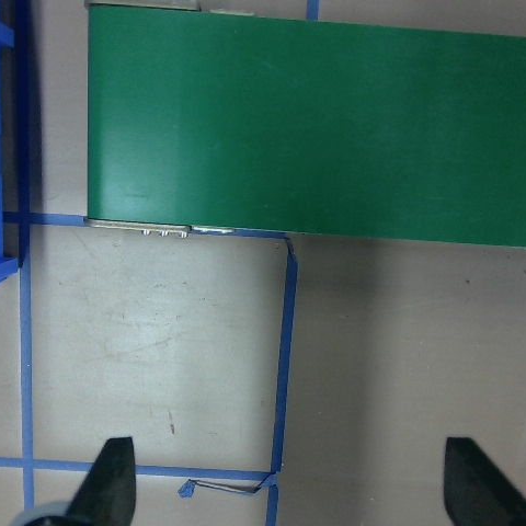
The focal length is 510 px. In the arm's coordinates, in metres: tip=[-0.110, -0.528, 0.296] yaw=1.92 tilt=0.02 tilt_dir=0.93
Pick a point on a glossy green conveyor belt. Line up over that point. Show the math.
Glossy green conveyor belt: at (231, 121)
Spot straight below the gripper: (266, 283)
Offset right in the image ≈ -0.025 m
Offset up in the image ≈ 0.135 m
Image right, in the arm's axes = (cos(yaw), sin(yaw)) = (cos(1.92), sin(1.92)) = (-0.342, 0.940)
Image up, in the arm's axes = (-sin(yaw), cos(yaw)) = (-0.940, -0.342)
Move = offset right × image right + offset up × image up = -0.025 × (-0.342, 0.940) + 0.135 × (-0.940, -0.342) = (-0.118, -0.070) m
Goal = tip + move = (-0.110, -0.528) + (-0.118, -0.070) = (-0.228, -0.598) m
Length of the move = √((-0.118)² + (-0.070)²) = 0.137 m
Lined up to begin with (within 0.02 m)? 0.137 ≥ 0.02, so no
